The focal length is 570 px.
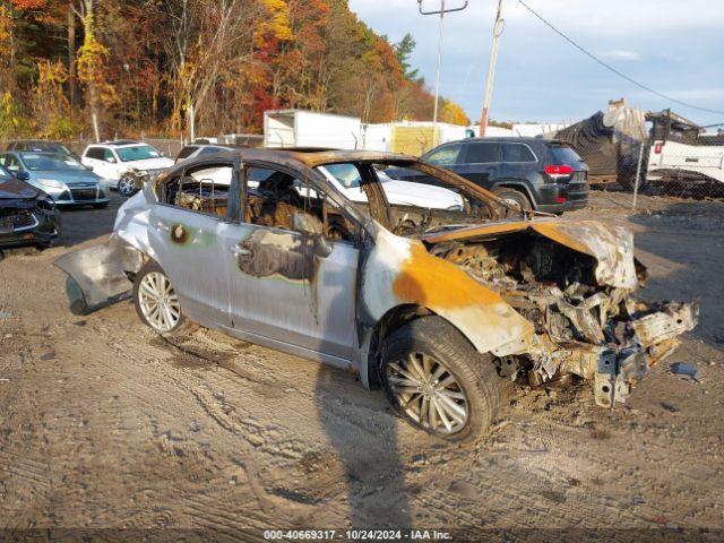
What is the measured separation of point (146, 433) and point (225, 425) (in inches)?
19.5

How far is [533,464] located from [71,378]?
11.4 ft

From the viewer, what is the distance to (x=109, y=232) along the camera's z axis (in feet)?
36.3

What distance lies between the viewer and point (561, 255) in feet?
14.0

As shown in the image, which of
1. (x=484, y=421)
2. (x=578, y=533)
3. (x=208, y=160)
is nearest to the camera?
(x=578, y=533)

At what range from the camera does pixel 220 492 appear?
10.1 ft

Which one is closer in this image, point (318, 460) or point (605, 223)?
point (318, 460)

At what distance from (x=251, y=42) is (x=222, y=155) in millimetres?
36332

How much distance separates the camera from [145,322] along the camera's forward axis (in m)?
5.49

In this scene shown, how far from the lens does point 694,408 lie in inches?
157

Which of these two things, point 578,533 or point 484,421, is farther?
point 484,421

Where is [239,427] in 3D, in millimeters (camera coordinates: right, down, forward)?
(-805, 1021, 3754)

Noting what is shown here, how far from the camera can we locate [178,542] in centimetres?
270

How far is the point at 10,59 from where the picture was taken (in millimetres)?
31578

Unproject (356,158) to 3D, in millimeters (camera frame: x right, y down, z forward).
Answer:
(-41, -907, 4609)

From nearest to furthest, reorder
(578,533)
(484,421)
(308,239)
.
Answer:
1. (578,533)
2. (484,421)
3. (308,239)

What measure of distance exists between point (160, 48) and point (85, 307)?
36.2m

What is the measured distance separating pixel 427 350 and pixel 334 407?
0.97 meters

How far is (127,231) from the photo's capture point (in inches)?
212

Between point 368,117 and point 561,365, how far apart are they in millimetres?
54614

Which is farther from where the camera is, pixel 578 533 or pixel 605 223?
pixel 605 223

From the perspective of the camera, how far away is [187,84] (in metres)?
34.5

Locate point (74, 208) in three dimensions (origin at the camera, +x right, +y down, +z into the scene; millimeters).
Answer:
(-7247, -1580, 14398)
